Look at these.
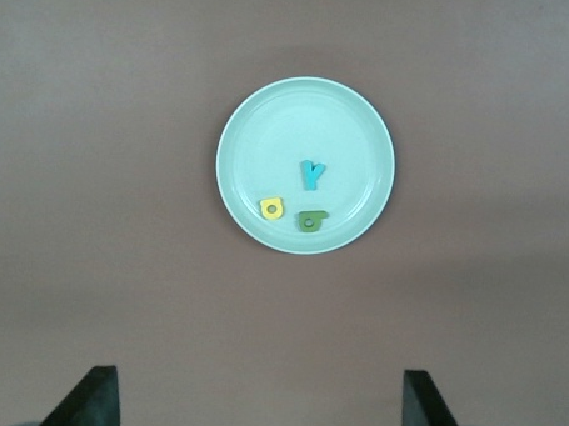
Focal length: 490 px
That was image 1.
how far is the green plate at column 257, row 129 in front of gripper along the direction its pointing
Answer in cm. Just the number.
39.3
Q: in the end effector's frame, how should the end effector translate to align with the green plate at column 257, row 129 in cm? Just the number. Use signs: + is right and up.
-3.0, +9.9
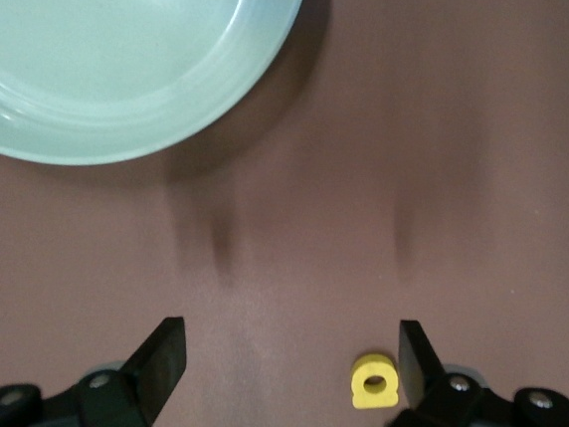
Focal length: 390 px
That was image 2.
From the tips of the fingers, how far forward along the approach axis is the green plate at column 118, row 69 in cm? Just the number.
2.6
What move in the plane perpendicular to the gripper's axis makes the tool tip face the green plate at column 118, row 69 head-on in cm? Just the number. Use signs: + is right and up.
-8.2, +11.3
